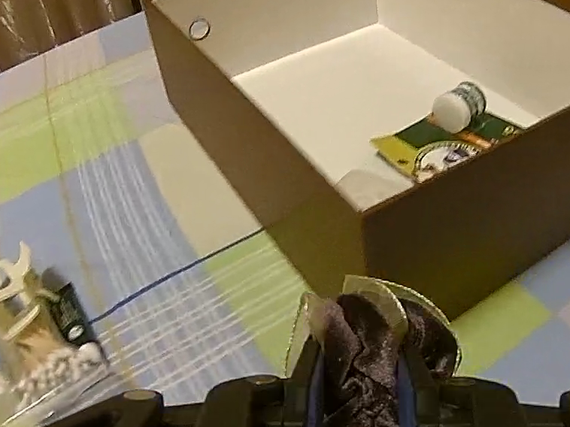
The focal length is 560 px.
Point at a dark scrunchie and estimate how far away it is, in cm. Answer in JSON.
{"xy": [365, 386], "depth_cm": 13.8}
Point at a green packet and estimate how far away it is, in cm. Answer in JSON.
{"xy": [450, 141], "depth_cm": 42.9}
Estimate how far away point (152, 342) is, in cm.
31.7
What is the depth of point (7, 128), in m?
0.500
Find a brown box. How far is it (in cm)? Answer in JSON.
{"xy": [450, 229], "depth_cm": 25.7}
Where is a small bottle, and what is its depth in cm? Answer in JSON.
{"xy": [458, 105], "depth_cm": 42.2}
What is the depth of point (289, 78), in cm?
51.5
